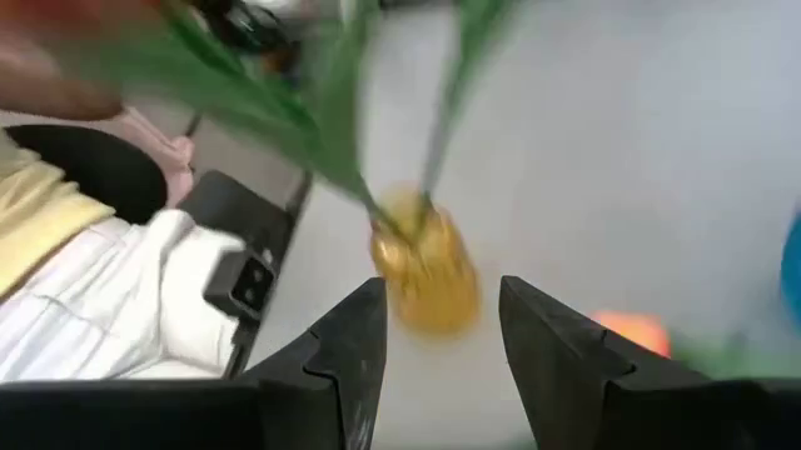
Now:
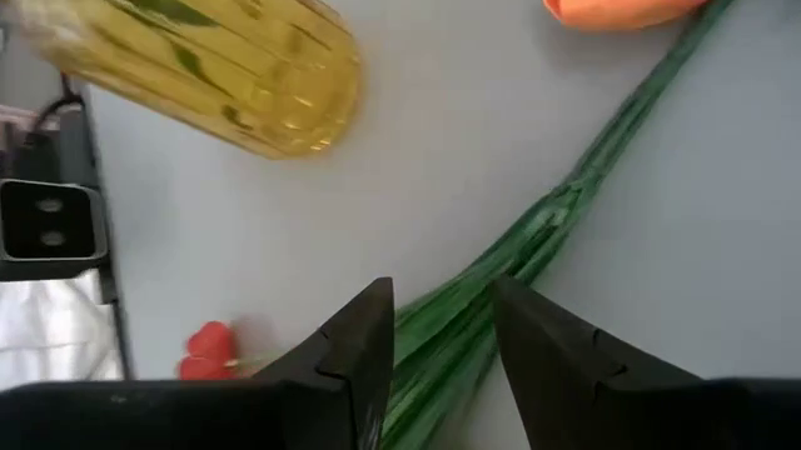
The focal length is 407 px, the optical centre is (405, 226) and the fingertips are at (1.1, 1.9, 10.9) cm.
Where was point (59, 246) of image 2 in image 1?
[250, 300]
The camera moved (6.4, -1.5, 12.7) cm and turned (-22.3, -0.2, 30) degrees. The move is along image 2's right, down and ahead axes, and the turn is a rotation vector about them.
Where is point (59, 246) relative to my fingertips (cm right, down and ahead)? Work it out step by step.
Same point in image 1: (250, 300)
Lens distortion: small
Corrected for the turn = (250, 300) rotated by (22.3, 0.2, -30) degrees = (272, 213)
Parallax in x = 272 − 59 = 213 px
Pixels from centre = 272 − 405 = -133 px
Depth = (focal length × move right − pixels from centre × move ahead) / parallax = (407 × 6.4 − (-133) × 12.7) / 213 = (2604.8 − (-1689.1)) / 213 = 4293.9 / 213 = 20.2 cm
Right of the camera ≈ -17.5 cm
Down from the camera ≈ 1.0 cm
Offset = (right, down, depth) − fingertips = (-17.5, 1.0, 20.2) − (1.1, 1.9, 10.9) = (-18.6, -0.9, 9.3) cm
Between the fingers? no
